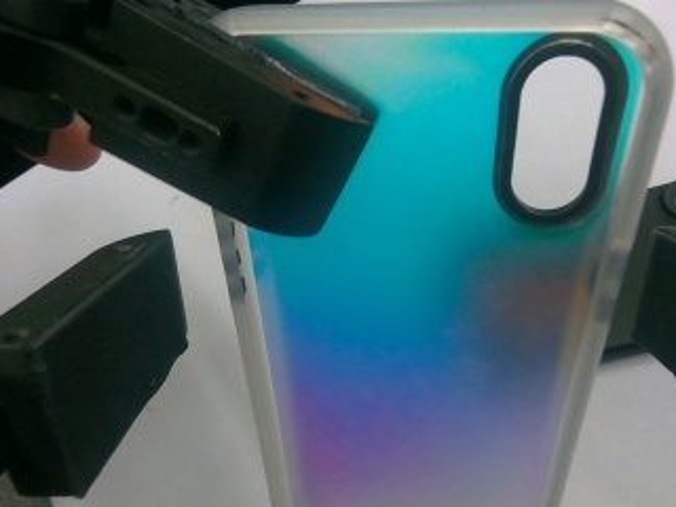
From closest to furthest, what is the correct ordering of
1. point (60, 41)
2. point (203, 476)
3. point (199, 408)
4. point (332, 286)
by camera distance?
point (60, 41)
point (332, 286)
point (203, 476)
point (199, 408)

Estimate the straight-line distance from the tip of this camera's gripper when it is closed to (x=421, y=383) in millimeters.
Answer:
26

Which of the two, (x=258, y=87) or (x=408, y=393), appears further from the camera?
(x=408, y=393)

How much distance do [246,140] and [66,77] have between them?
1.00 inches

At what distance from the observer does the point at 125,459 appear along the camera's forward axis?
0.220 m

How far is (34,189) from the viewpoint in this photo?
389 millimetres

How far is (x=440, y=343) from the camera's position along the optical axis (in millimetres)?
106

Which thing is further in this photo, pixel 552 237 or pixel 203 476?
pixel 203 476

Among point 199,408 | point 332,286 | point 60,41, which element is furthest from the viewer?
point 199,408

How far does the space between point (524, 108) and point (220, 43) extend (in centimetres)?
26.0

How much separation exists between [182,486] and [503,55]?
212mm

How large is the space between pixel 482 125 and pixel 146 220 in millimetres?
293

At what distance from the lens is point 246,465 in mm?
201

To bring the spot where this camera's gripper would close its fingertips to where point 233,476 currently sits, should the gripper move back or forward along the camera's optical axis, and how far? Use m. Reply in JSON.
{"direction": "forward", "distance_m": 0.089}

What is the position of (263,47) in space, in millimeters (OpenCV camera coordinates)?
(-12, -35, 78)

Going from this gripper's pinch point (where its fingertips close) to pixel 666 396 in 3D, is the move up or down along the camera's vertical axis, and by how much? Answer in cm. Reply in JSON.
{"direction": "down", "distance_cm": 4.9}

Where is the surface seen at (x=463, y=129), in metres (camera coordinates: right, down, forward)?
(0.020, -0.020, 0.073)

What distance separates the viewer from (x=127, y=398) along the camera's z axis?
72mm

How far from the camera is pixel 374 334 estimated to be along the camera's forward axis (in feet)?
0.348

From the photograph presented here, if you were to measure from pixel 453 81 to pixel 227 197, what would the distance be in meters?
0.040

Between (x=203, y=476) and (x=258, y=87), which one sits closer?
(x=258, y=87)

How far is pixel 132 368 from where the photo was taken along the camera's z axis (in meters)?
0.073

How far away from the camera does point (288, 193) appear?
7.4 cm

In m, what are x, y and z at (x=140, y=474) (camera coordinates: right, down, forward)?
(-0.089, 0.100, 0.214)

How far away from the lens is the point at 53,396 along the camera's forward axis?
0.059m

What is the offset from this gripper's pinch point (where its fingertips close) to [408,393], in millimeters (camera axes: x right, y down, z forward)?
(0, 29, 3)

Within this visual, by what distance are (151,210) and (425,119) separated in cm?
29.1
